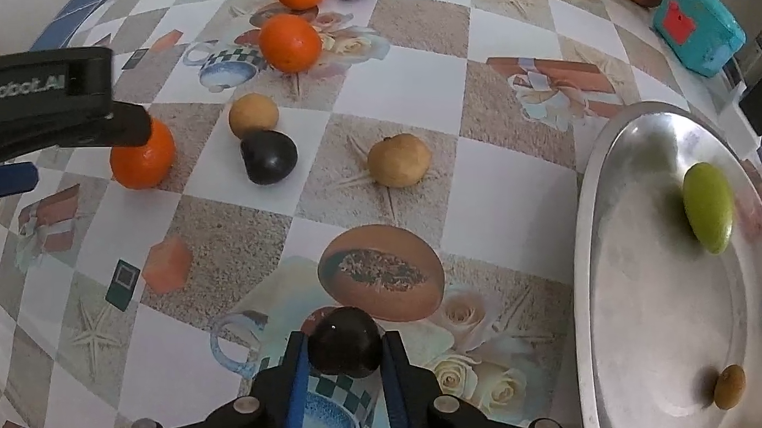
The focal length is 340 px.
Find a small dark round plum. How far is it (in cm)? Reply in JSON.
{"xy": [345, 341], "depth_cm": 11.0}
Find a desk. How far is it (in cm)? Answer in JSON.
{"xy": [507, 58], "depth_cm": 16.4}
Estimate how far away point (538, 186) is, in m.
0.142
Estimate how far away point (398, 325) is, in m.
0.134
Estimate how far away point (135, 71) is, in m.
0.208
